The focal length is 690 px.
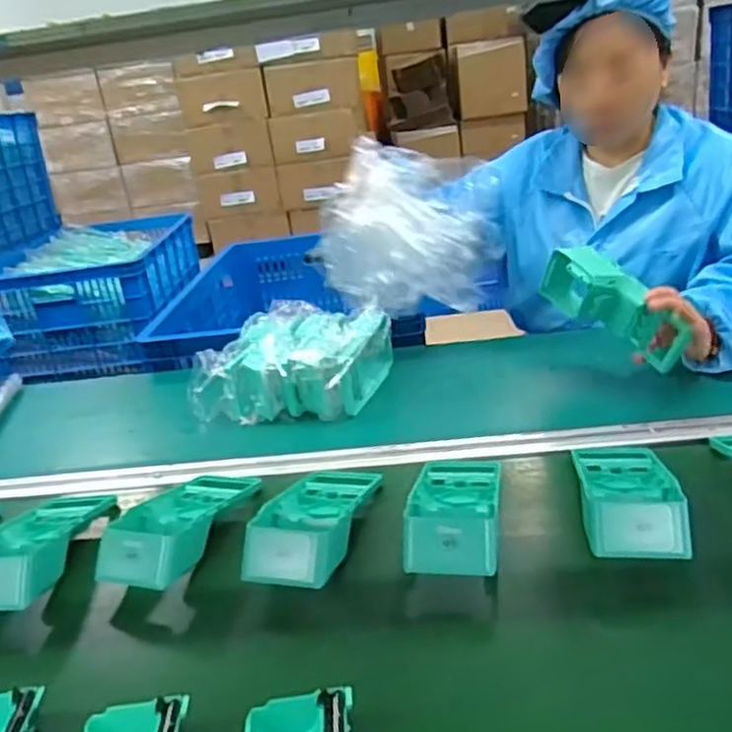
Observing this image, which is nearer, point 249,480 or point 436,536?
point 436,536

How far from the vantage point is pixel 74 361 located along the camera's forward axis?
6.226ft

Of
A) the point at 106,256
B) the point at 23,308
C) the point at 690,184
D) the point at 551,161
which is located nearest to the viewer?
the point at 690,184

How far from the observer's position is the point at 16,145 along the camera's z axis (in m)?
2.32

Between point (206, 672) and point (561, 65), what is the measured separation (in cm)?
97.7

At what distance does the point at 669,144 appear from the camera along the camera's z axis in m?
1.06

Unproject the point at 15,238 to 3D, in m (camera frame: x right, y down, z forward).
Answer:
(-1.116, -0.407, 2.184)

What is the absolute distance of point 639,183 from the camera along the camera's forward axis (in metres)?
1.06

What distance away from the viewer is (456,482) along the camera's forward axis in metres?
0.70

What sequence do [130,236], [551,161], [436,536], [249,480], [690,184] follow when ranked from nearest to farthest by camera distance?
[436,536], [249,480], [690,184], [551,161], [130,236]

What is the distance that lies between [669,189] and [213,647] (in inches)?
36.29

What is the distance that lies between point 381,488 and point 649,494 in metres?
0.27

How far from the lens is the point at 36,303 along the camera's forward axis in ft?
6.01

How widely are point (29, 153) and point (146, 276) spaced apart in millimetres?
948

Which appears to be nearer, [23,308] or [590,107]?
[590,107]

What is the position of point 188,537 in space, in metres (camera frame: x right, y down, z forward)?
(-0.162, 0.157, 0.629)

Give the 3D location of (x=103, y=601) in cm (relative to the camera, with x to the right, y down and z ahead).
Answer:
(-24.4, 21.9, 63.7)

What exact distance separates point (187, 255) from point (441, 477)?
1814mm

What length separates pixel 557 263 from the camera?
88.2 centimetres

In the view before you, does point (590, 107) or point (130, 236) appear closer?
point (590, 107)

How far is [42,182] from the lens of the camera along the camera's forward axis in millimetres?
2469

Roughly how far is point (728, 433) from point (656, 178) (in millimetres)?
470

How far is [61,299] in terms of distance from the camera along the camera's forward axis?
1.83 meters
